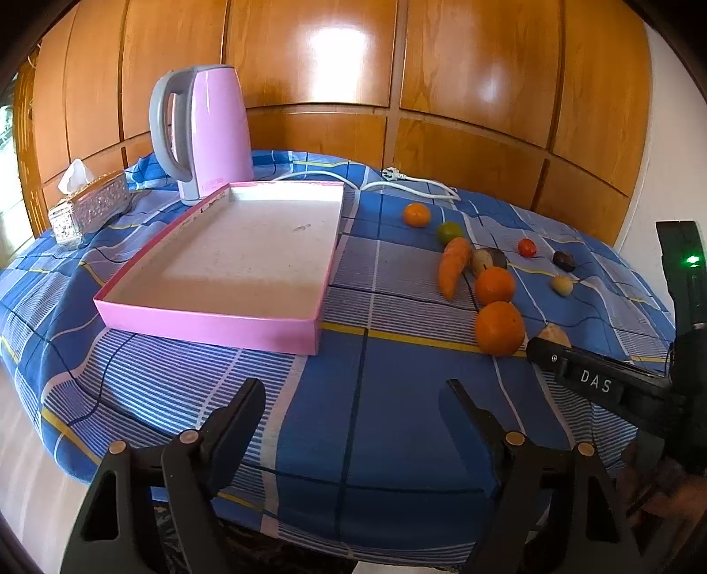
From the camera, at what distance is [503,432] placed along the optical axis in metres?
0.07

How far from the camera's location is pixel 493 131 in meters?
0.45

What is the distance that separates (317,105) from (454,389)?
59.7 centimetres

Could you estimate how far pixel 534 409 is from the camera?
136mm

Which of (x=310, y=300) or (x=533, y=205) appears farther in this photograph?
(x=533, y=205)

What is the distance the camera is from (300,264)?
0.24m

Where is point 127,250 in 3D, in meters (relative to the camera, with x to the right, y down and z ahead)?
(-0.301, -0.076, 0.267)

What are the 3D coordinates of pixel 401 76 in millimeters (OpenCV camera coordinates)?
(104, -475, 401)

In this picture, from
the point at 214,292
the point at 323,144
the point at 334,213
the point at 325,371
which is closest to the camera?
the point at 325,371

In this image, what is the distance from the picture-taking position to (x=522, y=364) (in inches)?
6.69

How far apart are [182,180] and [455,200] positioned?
0.48m

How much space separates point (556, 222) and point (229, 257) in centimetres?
68.9

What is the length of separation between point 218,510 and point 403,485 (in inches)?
3.39

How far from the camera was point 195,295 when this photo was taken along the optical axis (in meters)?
0.20

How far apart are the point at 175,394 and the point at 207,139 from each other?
1.237 feet

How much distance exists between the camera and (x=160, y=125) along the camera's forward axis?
237 mm

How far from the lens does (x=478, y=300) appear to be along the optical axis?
8.79 inches

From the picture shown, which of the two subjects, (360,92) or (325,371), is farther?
(360,92)

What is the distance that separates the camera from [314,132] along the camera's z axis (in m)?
0.50

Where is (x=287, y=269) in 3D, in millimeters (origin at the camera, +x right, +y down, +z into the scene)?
(-56, -33, 235)

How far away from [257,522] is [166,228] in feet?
0.93

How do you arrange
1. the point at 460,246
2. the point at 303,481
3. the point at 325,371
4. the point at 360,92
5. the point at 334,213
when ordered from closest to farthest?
the point at 303,481 → the point at 325,371 → the point at 460,246 → the point at 334,213 → the point at 360,92

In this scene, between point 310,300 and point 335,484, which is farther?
point 310,300
